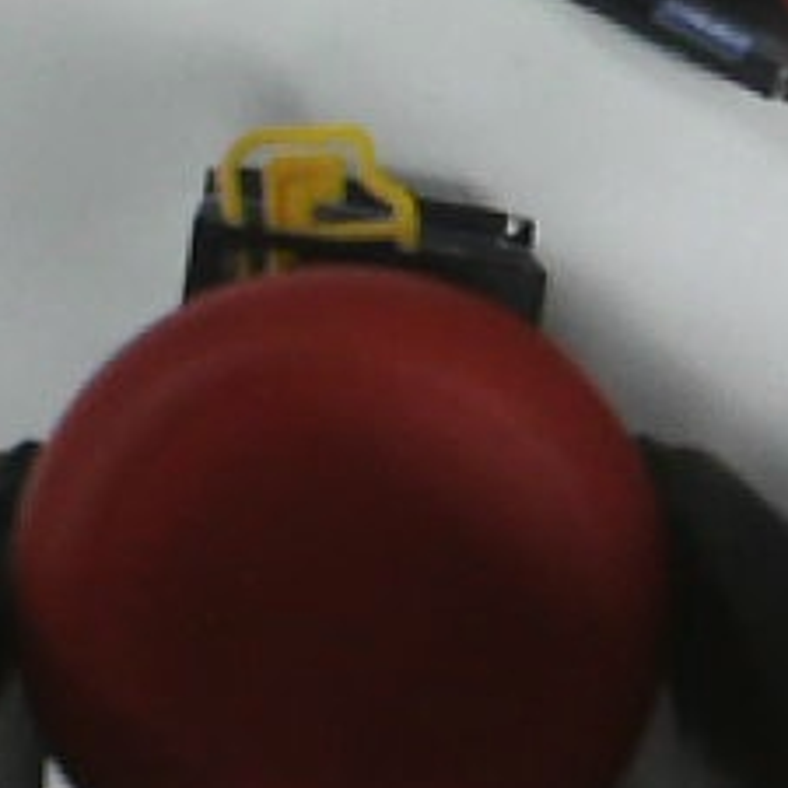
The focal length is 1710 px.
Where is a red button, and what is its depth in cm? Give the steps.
Position in the image: (344, 597)
Edges: (19, 595), (663, 595)
Size in pixels = 663 - 19 = 644 px
True size ≈ 3.9 cm
Depth = focal length * true size / size in pixels = 1710 * 3.9 / 644 = 10.4 cm
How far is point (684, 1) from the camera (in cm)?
14.0
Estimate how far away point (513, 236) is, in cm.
17.2
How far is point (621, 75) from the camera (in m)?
0.17
